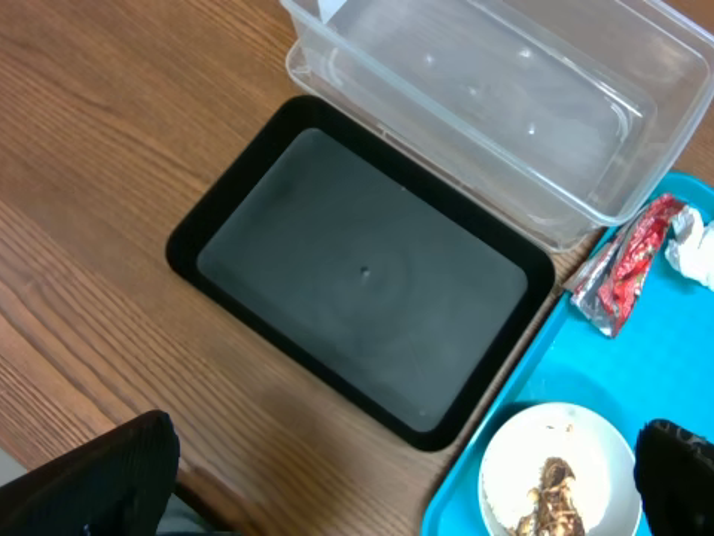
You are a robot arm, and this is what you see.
**Would a 15 centimetres advance of the TCP along its approach vector fall short of the red wrapper at (604, 285)?**
yes

**Relative to my gripper, is the bowl at (554, 431) on the left or the right? Answer in a sentence.**
To bring the tool in line with the bowl at (554, 431), nudge it right.

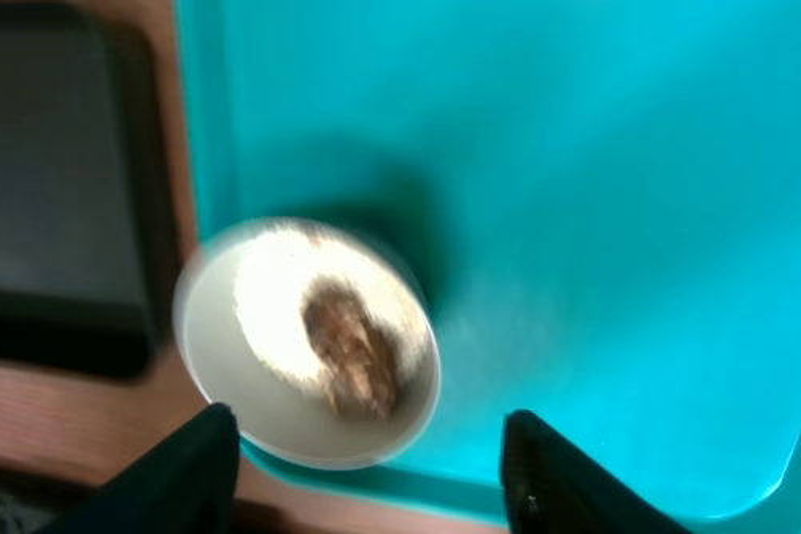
**Would a 20 centimetres advance of the TCP along its approach vector fall short of the bowl at (286, 421)?**
no

**Relative to my gripper, is the black tray at (18, 240) on the left or the right? Answer in a sentence.**
To bring the tool in line with the black tray at (18, 240), nudge it left.

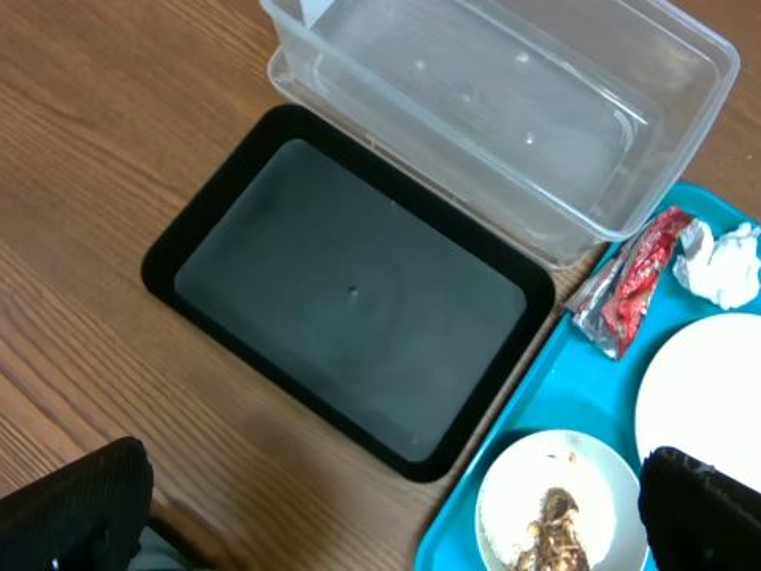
**Would a 33 centimetres advance of the TCP along its approach vector fall short of the bowl at (557, 459)?**
no

**Relative to my gripper, is the red wrapper at (609, 303) on the left or the right? Answer in a sentence.**
To bring the tool in line with the red wrapper at (609, 303), nudge it right.

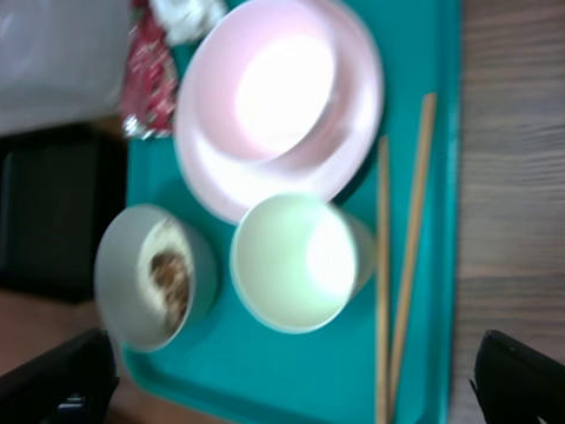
**Would a 40 centimetres advance of the TCP along its approach vector fall short of the wooden chopstick at (429, 104)?**
no

**Relative to my gripper, is the wooden chopstick at (429, 104) on the left or the right? Answer in a sentence.**
To bring the tool in line with the wooden chopstick at (429, 104), nudge it right.

